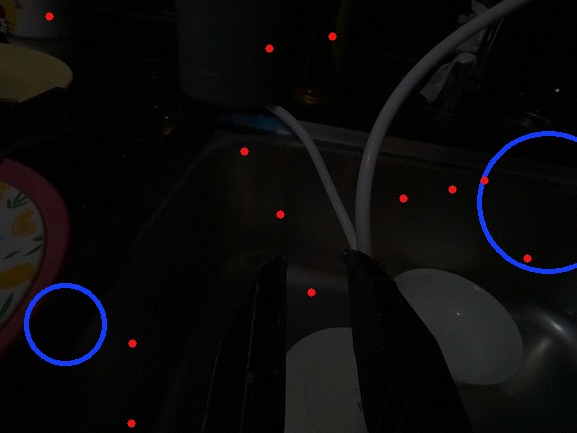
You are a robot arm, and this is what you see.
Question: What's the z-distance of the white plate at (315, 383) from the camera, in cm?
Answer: Around 36.0cm

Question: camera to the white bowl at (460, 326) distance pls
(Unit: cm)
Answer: Around 39.7cm

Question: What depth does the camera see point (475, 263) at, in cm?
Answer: Around 44.2cm

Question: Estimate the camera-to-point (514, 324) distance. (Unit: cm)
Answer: Around 40.2cm

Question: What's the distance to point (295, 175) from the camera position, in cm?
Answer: Around 40.3cm

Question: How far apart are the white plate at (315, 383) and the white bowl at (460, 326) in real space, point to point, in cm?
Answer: Around 17.2cm

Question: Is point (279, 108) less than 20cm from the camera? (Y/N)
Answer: N

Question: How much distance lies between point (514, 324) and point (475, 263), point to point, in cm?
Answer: Around 7.7cm

